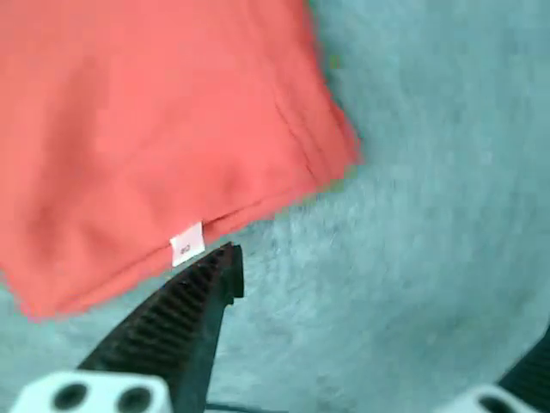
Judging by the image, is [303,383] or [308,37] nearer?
[308,37]

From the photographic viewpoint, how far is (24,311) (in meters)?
0.195

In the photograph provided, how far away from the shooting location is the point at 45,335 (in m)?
0.211

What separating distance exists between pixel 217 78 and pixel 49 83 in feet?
0.237

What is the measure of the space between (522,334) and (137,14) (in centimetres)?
23.8

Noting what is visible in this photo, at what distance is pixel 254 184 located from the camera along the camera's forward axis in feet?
0.555

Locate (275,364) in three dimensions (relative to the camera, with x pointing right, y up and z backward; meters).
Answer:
(0.003, -0.088, -0.211)

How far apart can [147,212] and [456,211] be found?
143 millimetres

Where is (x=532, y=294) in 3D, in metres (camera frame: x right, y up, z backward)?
(0.131, -0.046, -0.195)

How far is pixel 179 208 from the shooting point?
0.174 metres

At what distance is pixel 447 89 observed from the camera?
168 millimetres

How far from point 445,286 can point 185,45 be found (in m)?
0.166

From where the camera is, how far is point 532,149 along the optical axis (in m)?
0.174

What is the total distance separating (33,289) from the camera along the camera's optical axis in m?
0.188

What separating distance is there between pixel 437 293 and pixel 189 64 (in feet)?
0.524

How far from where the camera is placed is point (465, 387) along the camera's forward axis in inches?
8.36

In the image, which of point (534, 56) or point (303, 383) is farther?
point (303, 383)

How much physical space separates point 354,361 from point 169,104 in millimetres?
160

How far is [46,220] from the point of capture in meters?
0.182

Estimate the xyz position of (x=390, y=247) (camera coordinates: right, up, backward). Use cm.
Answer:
(5.8, -2.2, -19.0)

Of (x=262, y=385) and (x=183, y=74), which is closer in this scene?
(x=183, y=74)
